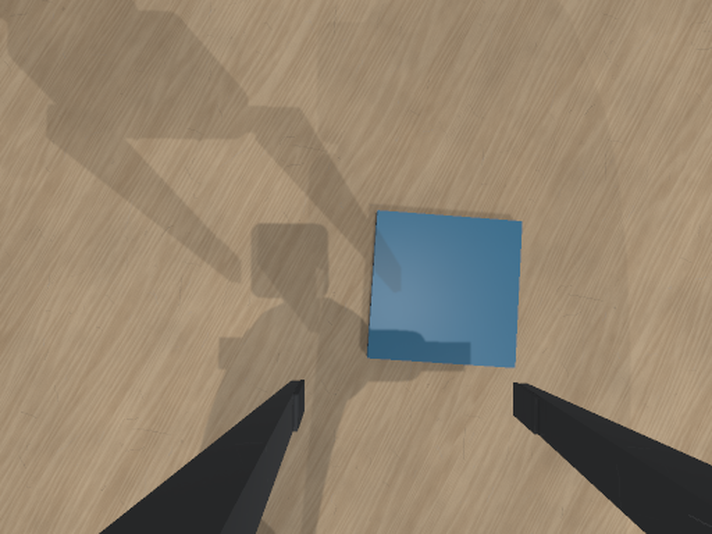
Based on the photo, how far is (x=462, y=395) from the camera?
229 mm

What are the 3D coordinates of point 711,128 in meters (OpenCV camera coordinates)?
(0.229, -0.089, 0.241)

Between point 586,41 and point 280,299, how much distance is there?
10.11 inches

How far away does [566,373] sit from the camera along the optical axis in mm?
231

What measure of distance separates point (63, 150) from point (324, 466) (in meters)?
0.250

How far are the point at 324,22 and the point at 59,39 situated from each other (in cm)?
16.5

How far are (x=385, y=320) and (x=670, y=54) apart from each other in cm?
25.3

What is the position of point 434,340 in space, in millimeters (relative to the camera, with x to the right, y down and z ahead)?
(47, 43, 222)

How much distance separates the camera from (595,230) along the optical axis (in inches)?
9.29

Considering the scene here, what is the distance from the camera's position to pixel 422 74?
238 millimetres

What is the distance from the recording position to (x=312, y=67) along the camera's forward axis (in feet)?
0.775

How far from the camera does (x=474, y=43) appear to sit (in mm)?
240

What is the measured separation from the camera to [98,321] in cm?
22.5

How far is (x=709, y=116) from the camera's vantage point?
0.242m
